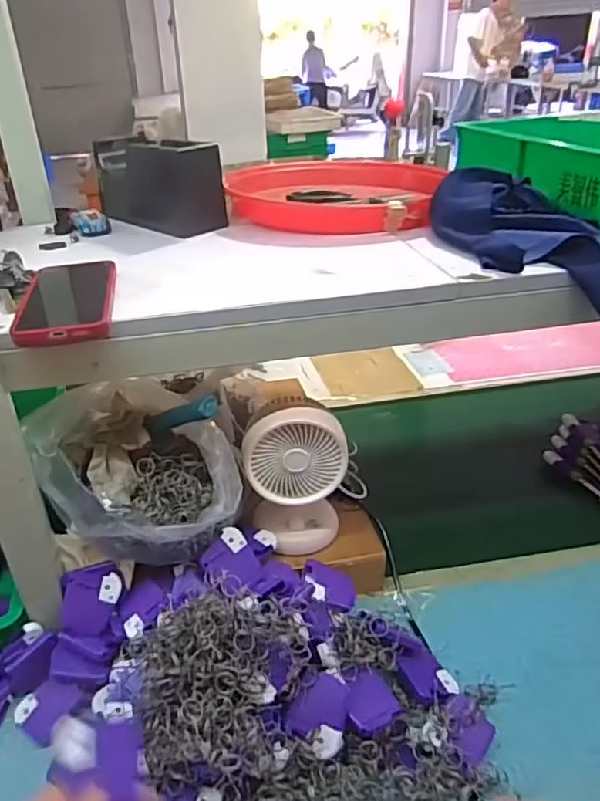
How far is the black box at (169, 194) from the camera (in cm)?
77.5
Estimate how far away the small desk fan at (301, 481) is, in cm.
67.9
